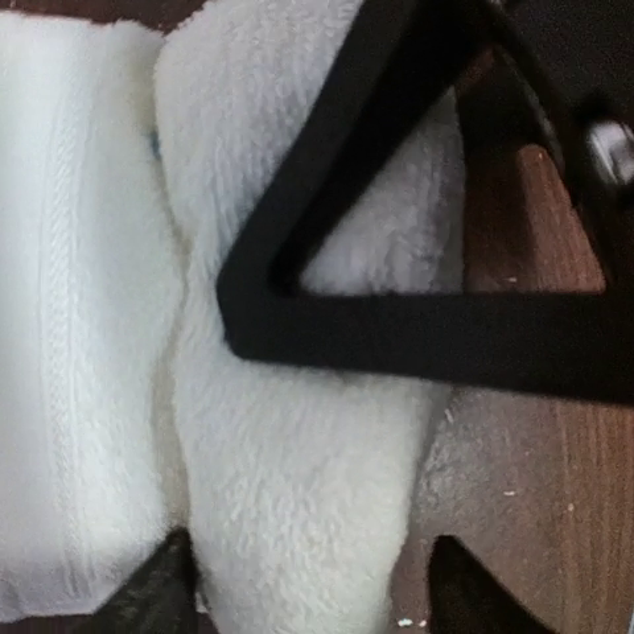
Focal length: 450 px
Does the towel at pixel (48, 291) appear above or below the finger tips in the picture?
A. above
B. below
A. above
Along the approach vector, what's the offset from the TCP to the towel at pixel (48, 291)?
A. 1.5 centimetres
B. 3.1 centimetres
A. 1.5 centimetres
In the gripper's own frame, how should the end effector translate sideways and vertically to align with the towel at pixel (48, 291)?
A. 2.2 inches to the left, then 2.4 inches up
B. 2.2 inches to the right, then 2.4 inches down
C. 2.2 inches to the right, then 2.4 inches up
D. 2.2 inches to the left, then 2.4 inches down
A. 2.2 inches to the left, then 2.4 inches up
